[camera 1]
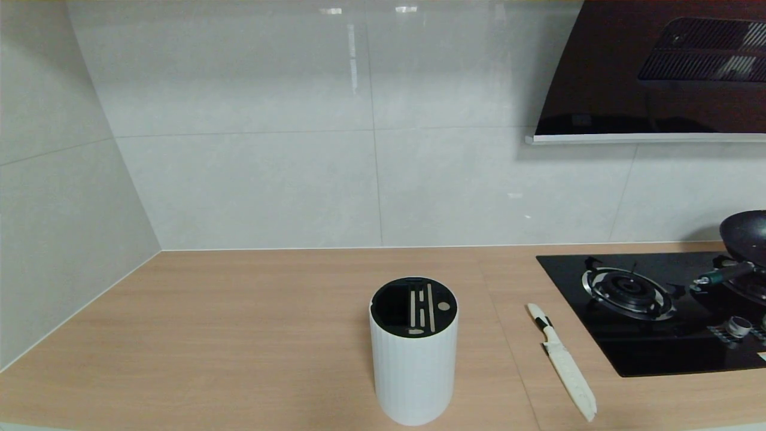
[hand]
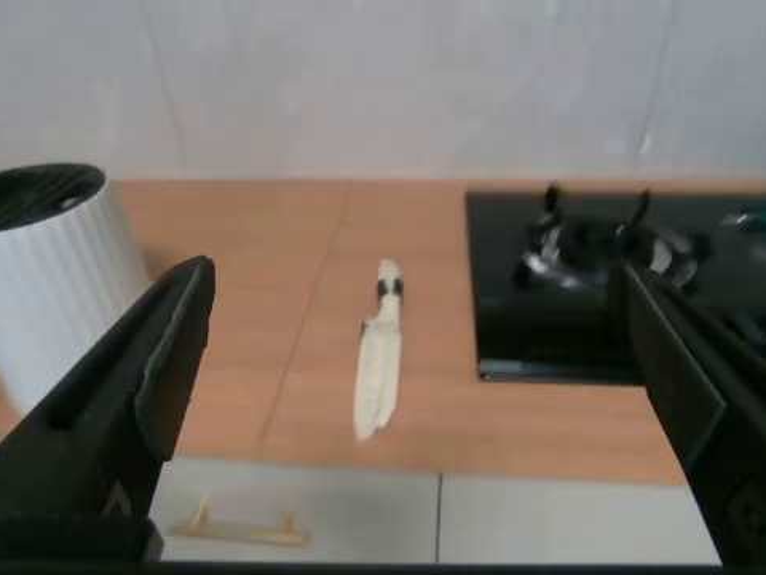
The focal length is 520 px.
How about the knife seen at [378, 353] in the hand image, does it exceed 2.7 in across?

No.

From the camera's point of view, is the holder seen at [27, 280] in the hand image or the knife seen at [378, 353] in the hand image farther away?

The knife.

